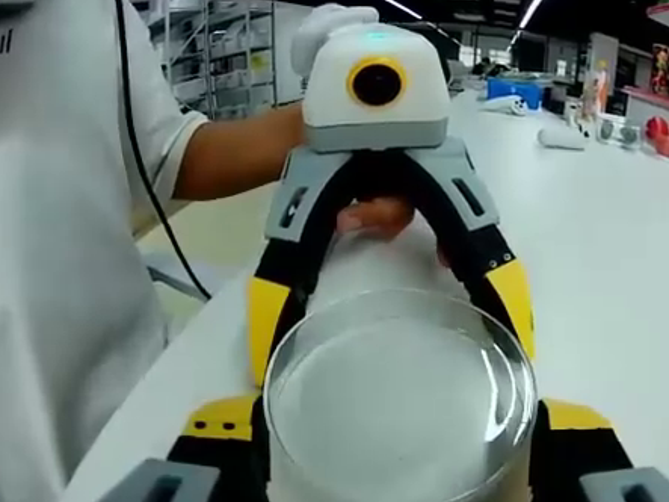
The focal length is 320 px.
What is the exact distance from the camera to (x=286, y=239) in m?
0.15

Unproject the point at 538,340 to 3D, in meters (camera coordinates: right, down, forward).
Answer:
(0.102, 0.048, 0.134)

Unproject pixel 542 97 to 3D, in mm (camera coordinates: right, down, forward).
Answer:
(722, -570, 872)

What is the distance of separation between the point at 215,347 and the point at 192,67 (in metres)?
4.93

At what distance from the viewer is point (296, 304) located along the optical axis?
148 millimetres

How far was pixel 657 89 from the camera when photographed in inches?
21.82

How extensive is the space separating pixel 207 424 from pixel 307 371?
0.06m

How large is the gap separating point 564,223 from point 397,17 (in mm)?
6899

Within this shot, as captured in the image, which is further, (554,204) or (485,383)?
(554,204)

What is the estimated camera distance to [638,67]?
3.28 meters

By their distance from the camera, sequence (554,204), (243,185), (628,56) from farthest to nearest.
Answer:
(628,56), (243,185), (554,204)

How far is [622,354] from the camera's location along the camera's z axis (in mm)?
110

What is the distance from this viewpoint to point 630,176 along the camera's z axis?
0.33m

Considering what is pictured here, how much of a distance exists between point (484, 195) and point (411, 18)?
6.95 m

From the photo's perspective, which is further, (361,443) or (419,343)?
(419,343)

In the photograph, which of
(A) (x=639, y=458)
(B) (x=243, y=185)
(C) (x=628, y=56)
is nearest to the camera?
(A) (x=639, y=458)

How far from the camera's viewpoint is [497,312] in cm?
12.9

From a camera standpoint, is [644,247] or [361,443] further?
[644,247]

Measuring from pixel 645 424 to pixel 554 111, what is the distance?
110.2cm

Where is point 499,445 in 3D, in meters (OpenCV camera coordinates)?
(0.056, 0.073, 0.090)

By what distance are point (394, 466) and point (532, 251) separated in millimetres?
179

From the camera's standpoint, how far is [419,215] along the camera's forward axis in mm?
257

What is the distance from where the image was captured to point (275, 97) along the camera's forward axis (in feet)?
14.87
